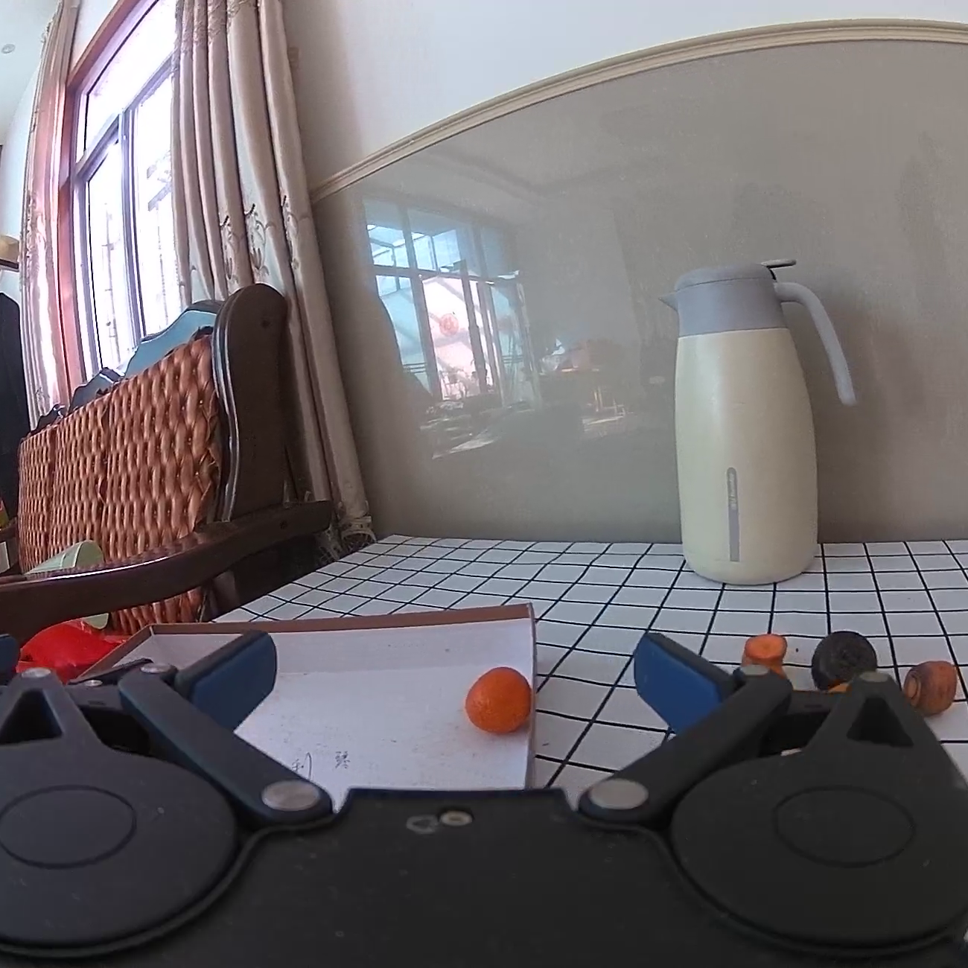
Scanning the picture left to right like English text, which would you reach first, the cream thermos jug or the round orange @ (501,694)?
The round orange

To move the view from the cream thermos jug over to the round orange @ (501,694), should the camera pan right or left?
Left

